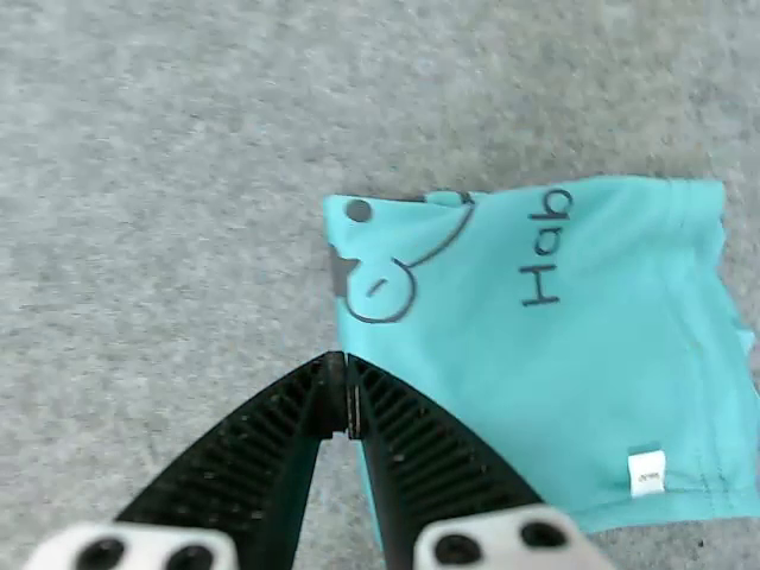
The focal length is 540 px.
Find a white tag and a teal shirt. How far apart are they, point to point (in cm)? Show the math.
White tag: pixel (647, 472), depth ≈ 21.3 cm
Teal shirt: pixel (545, 355), depth ≈ 20.8 cm
Gap across the image ≈ 6.2 cm
Depth gap = 21.3 - 20.8 = 0.5 cm
Total distance = sqrt(gap across the image^2 + depth gap^2) = sqrt(6.2^2 + 0.5^2) = 6.2 cm
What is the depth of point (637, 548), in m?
0.230
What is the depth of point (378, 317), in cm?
20.5
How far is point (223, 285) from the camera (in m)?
0.220
